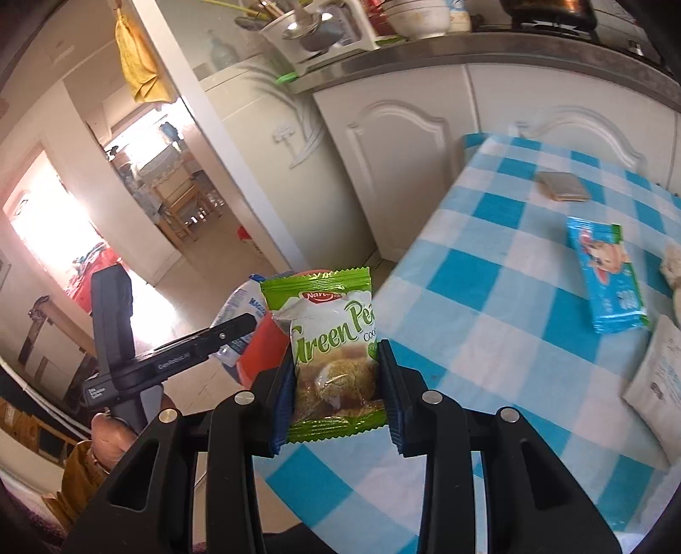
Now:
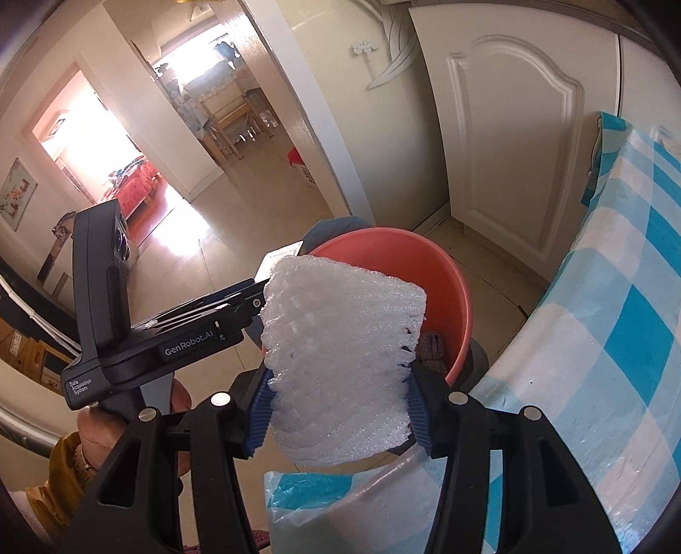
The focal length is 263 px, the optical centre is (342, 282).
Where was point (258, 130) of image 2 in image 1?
[208, 211]
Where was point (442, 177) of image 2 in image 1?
[368, 228]
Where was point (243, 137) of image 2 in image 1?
[195, 218]
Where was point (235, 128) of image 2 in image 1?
[187, 211]
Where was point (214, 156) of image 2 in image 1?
[171, 240]
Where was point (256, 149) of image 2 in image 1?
[207, 229]
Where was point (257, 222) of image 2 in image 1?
[219, 297]
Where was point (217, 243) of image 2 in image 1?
[185, 321]
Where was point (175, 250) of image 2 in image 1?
[147, 332]
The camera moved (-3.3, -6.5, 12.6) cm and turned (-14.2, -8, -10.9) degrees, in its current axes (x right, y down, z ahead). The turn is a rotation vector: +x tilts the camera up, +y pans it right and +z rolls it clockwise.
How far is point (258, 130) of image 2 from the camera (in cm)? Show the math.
Match in image 1: (208, 211)
Lens distortion: too large to triangulate
Depth by eye ≈ 217.8 cm
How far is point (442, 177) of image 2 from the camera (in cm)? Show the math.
Match in image 1: (368, 228)
Lens distortion: too large to triangulate
Depth by eye ≈ 77.1 cm
